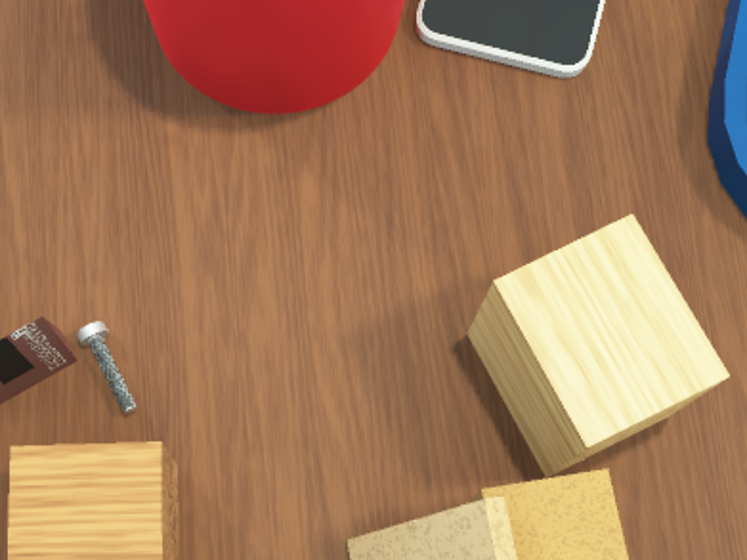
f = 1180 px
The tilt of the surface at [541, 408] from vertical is 0°.
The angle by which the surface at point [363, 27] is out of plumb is 2°.
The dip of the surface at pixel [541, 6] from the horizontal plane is 0°.
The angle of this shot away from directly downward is 18°.
